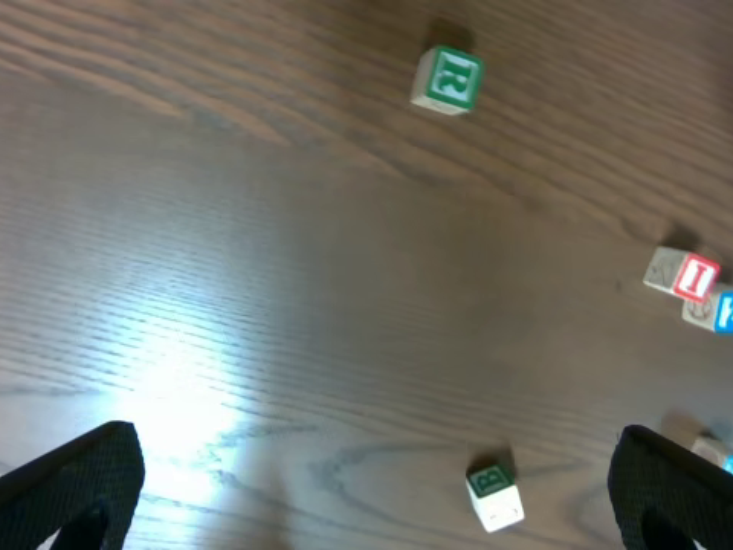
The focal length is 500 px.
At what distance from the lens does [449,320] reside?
349mm

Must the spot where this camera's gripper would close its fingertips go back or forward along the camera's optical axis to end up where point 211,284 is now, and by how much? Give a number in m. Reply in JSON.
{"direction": "forward", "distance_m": 0.221}

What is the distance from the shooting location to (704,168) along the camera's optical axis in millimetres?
358

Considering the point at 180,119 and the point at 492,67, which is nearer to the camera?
the point at 180,119

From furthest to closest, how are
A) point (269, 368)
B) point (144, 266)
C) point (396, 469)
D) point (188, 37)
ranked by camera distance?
1. point (396, 469)
2. point (269, 368)
3. point (144, 266)
4. point (188, 37)

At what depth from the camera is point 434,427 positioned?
1.199 ft

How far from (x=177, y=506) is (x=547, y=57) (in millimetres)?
394

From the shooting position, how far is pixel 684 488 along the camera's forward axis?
0.073m

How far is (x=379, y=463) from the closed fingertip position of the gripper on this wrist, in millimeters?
289

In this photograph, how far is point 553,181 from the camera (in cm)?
34.0

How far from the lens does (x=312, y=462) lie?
0.355 meters

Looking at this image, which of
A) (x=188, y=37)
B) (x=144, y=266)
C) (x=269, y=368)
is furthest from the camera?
(x=269, y=368)

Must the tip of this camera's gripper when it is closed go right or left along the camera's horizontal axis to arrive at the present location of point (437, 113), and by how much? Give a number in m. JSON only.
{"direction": "right", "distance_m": 0.045}

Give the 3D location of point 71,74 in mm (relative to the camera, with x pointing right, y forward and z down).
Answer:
(-166, 277, -113)

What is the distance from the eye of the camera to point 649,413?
15.65 inches

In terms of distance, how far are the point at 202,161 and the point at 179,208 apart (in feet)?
0.105

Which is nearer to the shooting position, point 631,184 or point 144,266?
point 144,266

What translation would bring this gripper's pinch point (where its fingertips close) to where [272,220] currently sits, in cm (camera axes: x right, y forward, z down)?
(-5.9, 21.9, -6.8)

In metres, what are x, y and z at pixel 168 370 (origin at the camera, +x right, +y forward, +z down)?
(-0.129, 0.323, 0.062)

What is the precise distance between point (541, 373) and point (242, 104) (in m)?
0.281

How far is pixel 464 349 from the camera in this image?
0.356 meters

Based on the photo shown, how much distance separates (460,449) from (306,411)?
0.122 meters

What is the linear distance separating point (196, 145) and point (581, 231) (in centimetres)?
26.5

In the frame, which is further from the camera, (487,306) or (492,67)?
(487,306)

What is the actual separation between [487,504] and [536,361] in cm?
10.9

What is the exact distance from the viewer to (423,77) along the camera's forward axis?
0.961 feet

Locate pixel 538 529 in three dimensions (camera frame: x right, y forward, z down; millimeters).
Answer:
(141, 403, 209)
